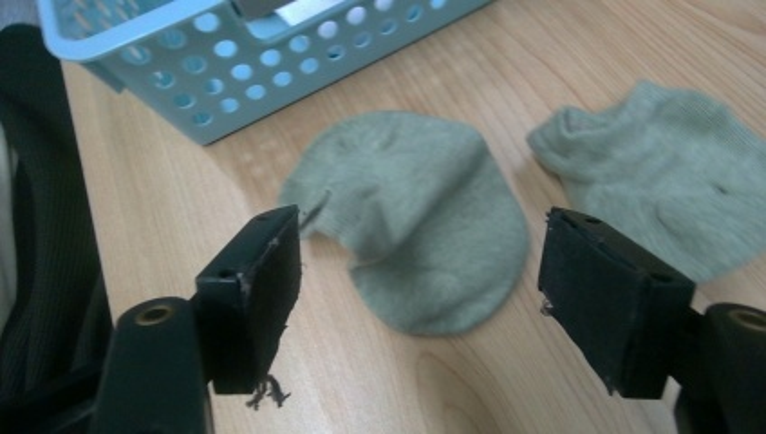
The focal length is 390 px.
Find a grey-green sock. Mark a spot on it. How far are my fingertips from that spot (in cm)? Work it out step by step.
Where the fingertips would meet: at (413, 239), depth: about 11.2 cm
Grey-green sock: at (394, 185), depth: about 15.6 cm
Forward = object depth - fingertip depth = 15.6 - 11.2 = 4.4 cm
Right of the fingertips: about -0.4 cm
Down from the fingertips: about -1.9 cm
Distance = sqrt(forward^2 + right^2 + down^2) = sqrt(4.4^2 + (-0.4)^2 + (-1.9)^2) = 4.8 cm
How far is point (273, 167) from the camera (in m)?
0.20
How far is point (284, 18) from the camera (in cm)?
17.1
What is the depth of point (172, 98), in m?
0.18
